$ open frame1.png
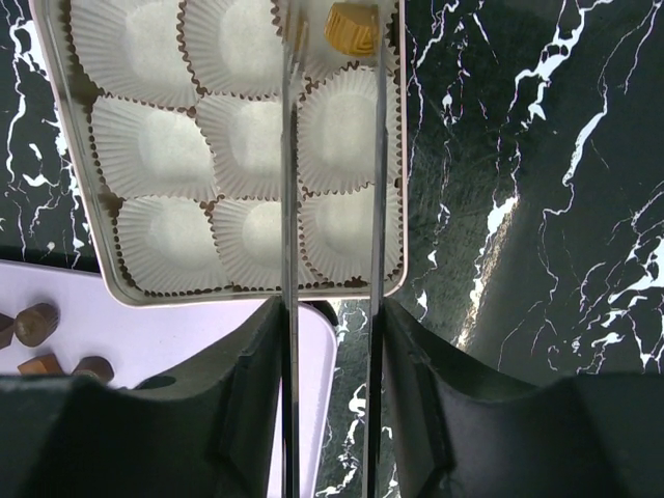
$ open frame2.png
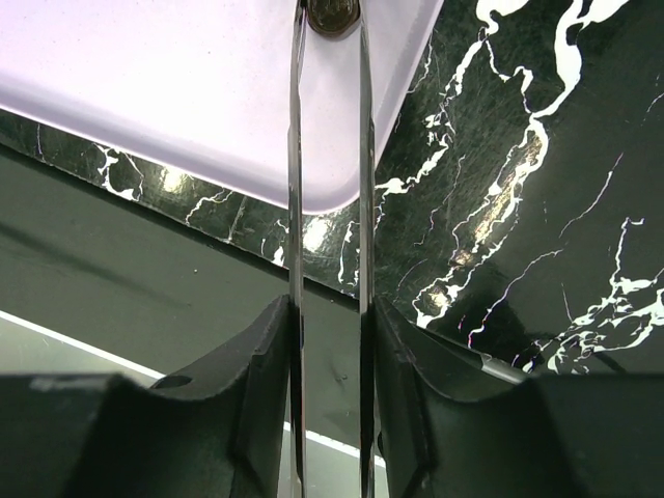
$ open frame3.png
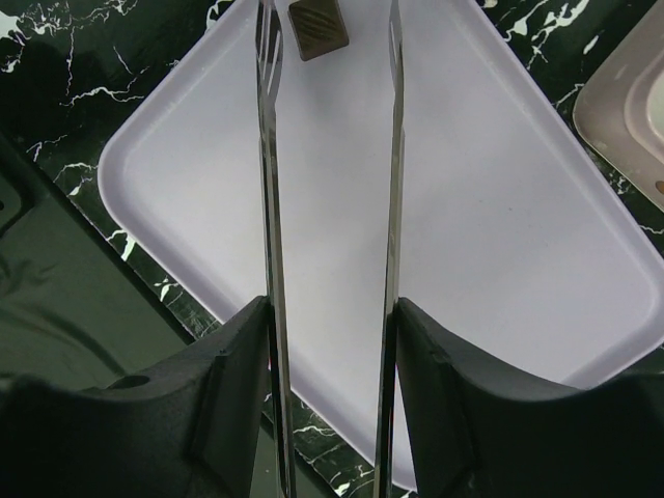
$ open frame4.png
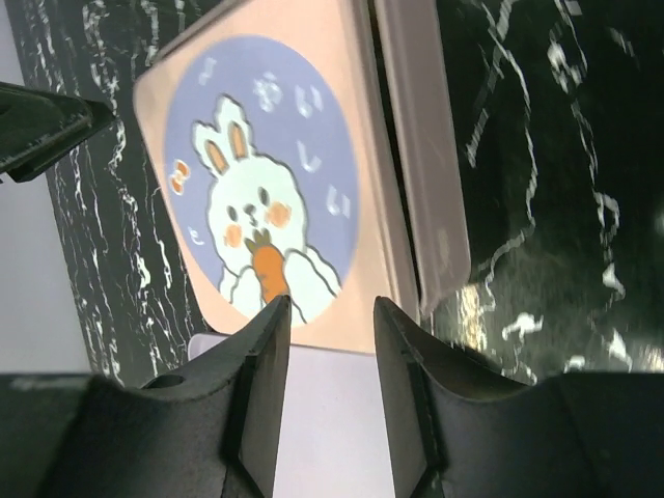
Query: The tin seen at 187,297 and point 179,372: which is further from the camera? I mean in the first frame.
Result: the tin seen at 187,297
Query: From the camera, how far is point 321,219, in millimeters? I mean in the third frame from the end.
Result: 247 mm
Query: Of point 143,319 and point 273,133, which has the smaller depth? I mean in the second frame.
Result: point 273,133
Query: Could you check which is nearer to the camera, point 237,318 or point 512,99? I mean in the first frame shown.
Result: point 512,99
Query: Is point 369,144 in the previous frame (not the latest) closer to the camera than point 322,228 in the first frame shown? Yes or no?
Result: yes
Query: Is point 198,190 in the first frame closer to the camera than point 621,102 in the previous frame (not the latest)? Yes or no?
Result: no
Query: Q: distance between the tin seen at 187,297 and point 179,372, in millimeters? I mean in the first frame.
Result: 187 mm
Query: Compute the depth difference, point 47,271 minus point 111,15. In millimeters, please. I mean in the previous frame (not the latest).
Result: 37 mm
